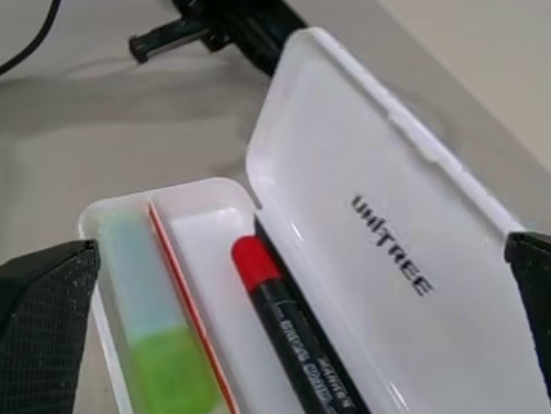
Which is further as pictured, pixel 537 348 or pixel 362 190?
pixel 362 190

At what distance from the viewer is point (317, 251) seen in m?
0.289

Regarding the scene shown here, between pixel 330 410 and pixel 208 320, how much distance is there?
7.4 centimetres

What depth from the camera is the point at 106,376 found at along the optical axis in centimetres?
25.7

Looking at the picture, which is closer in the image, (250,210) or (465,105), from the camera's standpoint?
(250,210)

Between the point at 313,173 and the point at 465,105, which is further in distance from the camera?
the point at 465,105

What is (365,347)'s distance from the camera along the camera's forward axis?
0.856 ft

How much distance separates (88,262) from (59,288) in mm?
14

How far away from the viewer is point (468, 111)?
16.89 inches

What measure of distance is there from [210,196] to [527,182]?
195 millimetres

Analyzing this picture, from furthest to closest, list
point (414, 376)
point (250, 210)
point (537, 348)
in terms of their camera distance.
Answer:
point (250, 210) → point (414, 376) → point (537, 348)

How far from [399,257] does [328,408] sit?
0.213 feet

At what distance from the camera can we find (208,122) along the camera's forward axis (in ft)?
1.287

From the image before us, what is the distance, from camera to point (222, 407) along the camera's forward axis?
0.801 feet

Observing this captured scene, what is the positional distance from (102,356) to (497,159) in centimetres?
27.0

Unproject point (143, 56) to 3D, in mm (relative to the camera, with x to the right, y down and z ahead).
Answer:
(-73, -83, 334)

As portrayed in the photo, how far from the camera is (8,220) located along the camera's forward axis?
31.9 cm

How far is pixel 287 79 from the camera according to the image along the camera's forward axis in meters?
0.289

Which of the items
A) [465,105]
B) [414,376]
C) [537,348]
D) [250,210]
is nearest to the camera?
[537,348]

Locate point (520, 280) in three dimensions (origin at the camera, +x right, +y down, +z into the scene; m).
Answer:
(0.041, 0.012, 0.101)

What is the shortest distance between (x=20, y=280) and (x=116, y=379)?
194 mm

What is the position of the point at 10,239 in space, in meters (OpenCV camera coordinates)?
(-0.138, 0.017, 0.310)

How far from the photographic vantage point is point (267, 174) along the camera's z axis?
0.315 m
